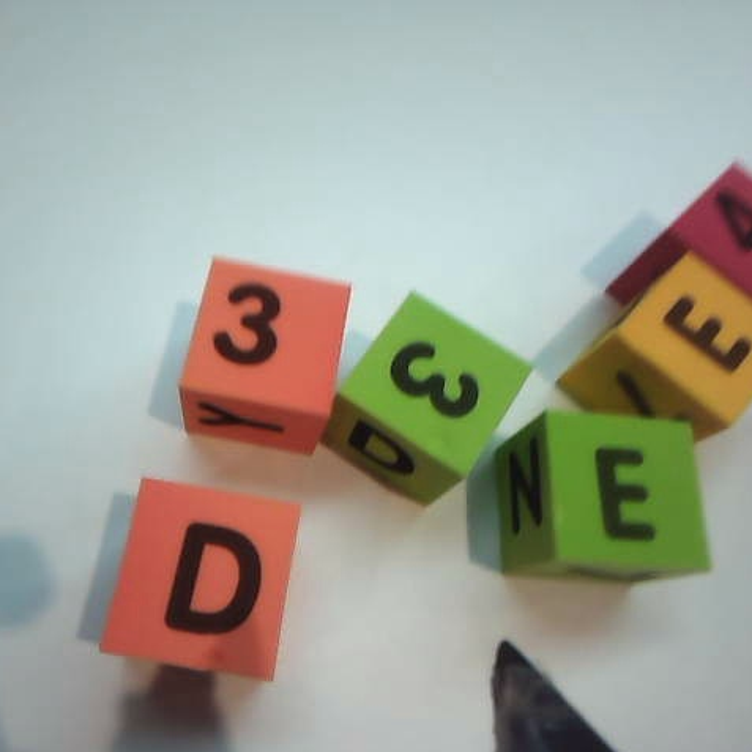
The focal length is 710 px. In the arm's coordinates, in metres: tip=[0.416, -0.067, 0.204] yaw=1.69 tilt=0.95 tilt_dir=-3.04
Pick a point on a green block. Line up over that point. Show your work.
Green block: at (424, 398)
Spot straight below the gripper: (251, 700)
Error right in the picture ≈ 0.053 m
Error up in the picture ≈ 0.092 m
Picture right, in the arm's axes = (cos(yaw), sin(yaw)) = (cos(1.69), sin(1.69)) = (-0.119, 0.993)
Picture up, in the arm's axes = (-sin(yaw), cos(yaw)) = (-0.993, -0.119)
Move = error right · picture right + error up · picture up = 0.053 · (-0.119, 0.993) + 0.092 · (-0.993, -0.119) = (-0.098, 0.042) m
New position = tip + move = (0.416, -0.067) + (-0.098, 0.042) = (0.318, -0.025) m
Length of the move = √((-0.098)² + 0.042²) = 0.107 m
Lined up before moving (within 0.02 m)? 0.107 ≥ 0.02, so no
